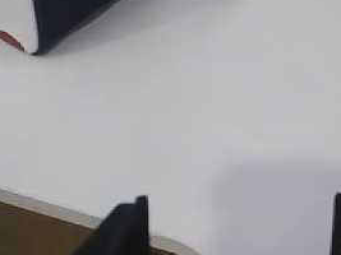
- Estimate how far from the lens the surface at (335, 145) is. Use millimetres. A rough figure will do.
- 394 millimetres.
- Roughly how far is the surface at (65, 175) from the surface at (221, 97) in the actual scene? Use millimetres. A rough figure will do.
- 114 millimetres.
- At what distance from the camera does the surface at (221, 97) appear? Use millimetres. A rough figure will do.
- 426 millimetres.
